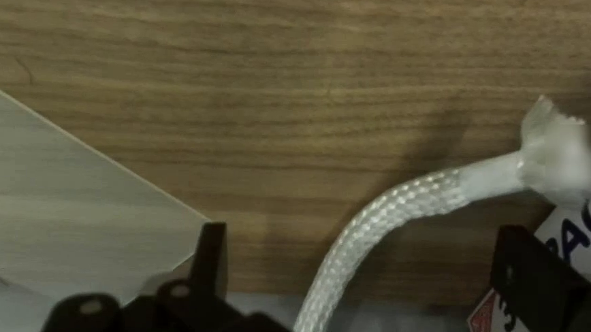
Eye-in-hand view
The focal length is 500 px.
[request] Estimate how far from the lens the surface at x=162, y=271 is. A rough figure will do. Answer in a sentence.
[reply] From the viewpoint of this photo, the surface at x=162, y=271 is 9 in away.
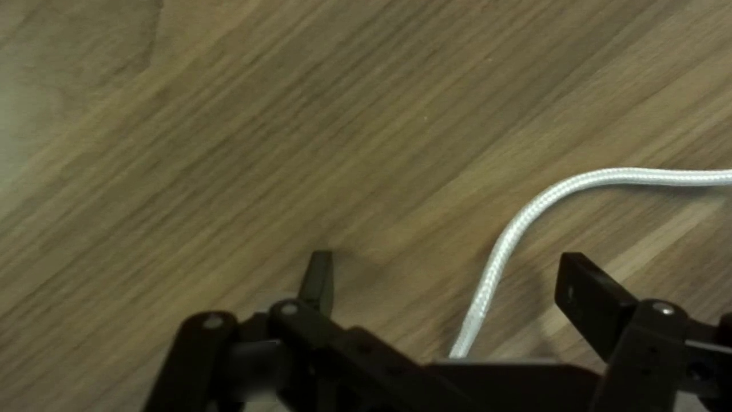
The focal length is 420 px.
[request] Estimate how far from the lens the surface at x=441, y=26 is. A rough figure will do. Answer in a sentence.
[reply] From the viewpoint of this photo, the surface at x=441, y=26 is 6 in away.
